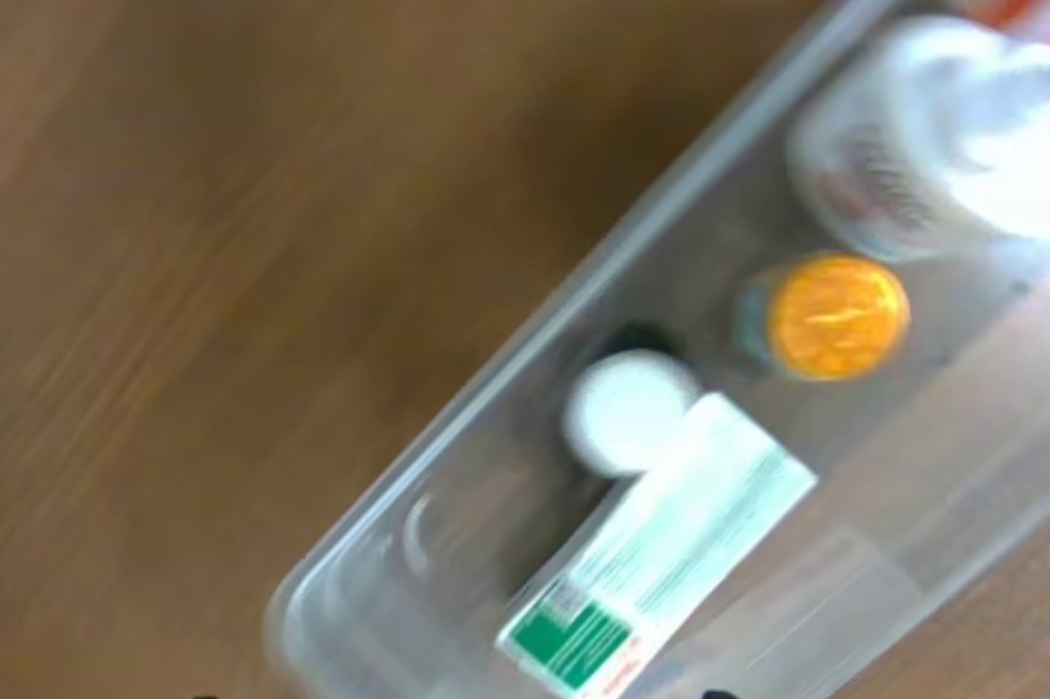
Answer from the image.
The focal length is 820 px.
is the gold lid at <835, 311> thinner than 60 millimeters across
True or false? True.
is the white cap at <635, 394> thinner than 50 millimeters across
True or false? True.
Between the gold lid at <835, 311> and the white bottle at <943, 164>, which is further from where the shot was taken? Of the white bottle at <943, 164> and the gold lid at <835, 311>, the more distant from the viewpoint is the gold lid.
